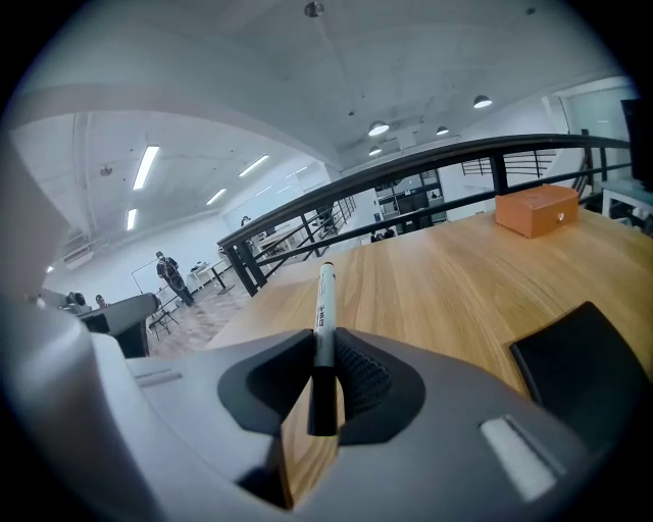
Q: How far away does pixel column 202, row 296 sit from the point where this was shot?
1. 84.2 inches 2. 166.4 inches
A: 2. 166.4 inches
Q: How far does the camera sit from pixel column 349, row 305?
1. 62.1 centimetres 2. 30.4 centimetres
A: 2. 30.4 centimetres
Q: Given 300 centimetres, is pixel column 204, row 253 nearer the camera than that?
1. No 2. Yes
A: 1. No
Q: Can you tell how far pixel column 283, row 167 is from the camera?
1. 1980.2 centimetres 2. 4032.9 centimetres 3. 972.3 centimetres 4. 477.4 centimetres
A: 4. 477.4 centimetres
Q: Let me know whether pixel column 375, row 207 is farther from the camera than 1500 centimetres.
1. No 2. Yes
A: 1. No
